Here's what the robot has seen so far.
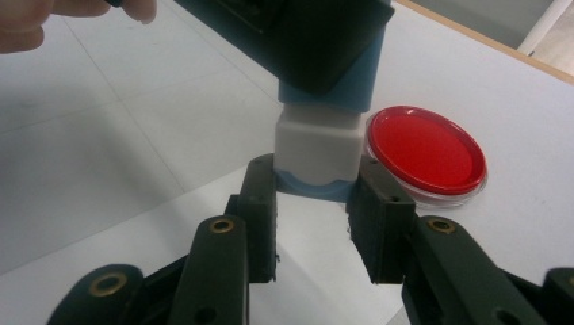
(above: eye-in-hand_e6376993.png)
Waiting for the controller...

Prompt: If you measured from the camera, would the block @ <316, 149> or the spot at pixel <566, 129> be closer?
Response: block @ <316, 149>

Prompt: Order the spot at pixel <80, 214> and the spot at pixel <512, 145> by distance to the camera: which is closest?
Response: spot at pixel <80, 214>

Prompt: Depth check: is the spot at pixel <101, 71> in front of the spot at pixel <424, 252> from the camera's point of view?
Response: no

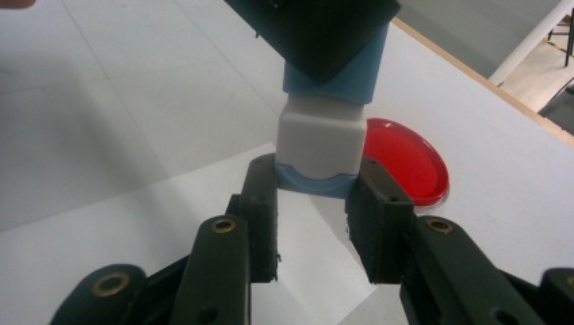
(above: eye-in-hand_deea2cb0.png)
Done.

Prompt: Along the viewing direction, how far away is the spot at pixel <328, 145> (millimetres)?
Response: 77

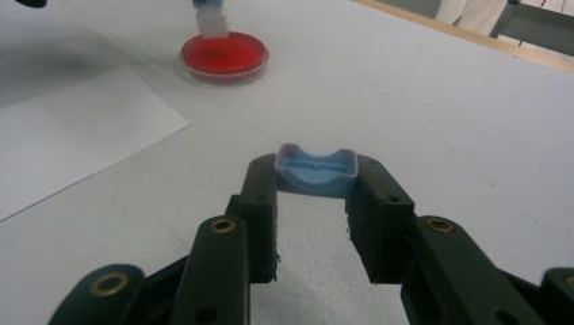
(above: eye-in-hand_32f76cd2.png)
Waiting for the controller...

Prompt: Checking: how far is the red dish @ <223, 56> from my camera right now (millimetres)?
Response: 261

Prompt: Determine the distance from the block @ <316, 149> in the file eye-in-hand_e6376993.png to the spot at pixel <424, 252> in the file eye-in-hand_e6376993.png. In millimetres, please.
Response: 36

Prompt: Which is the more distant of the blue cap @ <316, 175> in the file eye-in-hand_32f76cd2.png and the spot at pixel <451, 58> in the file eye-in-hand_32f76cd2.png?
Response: spot at pixel <451, 58> in the file eye-in-hand_32f76cd2.png

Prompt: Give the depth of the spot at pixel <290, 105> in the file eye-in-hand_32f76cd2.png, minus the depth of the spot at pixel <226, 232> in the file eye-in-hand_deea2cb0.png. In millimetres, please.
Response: 173

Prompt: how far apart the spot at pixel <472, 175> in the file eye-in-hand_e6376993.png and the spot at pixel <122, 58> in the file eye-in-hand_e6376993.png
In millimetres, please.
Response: 259

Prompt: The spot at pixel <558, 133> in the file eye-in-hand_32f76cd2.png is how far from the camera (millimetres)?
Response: 235

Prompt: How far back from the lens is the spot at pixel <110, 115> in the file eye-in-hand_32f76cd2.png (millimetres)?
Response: 216

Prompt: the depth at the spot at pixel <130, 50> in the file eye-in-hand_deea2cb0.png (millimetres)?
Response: 217

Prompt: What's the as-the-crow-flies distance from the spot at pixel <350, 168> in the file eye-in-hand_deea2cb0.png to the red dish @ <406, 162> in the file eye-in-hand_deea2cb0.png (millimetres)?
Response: 139

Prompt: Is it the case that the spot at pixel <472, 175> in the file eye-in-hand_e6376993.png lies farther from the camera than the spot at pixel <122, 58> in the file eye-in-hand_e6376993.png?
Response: no

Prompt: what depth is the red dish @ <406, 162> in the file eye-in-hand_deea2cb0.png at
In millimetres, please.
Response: 203

